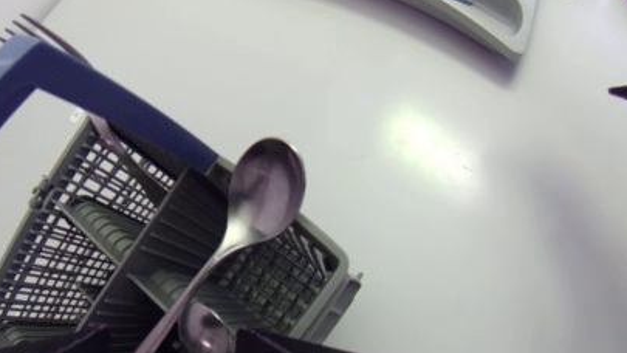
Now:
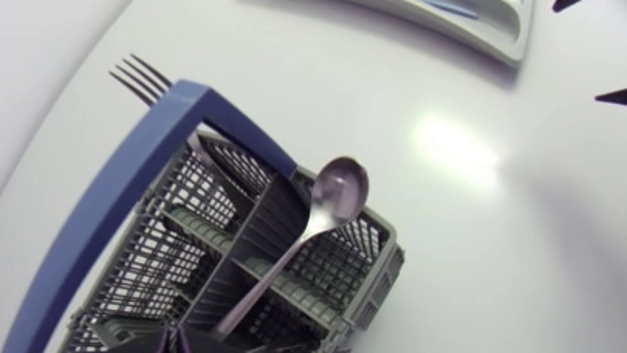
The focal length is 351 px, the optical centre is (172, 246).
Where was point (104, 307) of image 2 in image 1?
[2, 314]
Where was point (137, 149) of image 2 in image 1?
out of view
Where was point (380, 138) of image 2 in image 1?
[347, 127]
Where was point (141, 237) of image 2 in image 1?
[38, 236]
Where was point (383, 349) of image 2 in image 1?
out of view
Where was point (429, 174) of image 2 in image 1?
[405, 175]
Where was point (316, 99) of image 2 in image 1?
[275, 77]
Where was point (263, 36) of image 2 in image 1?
[223, 5]
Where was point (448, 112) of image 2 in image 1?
[433, 104]
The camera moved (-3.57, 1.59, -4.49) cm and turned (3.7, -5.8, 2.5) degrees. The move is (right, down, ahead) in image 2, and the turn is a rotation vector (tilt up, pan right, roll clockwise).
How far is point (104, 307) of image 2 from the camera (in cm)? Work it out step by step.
Same point in image 1: (2, 314)
Lens distortion: too large to triangulate
Estimated depth ≈ 25.9 cm
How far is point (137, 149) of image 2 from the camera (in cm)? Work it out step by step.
Same point in image 1: out of view, so can't triangulate
Estimated depth ≈ 11.3 cm
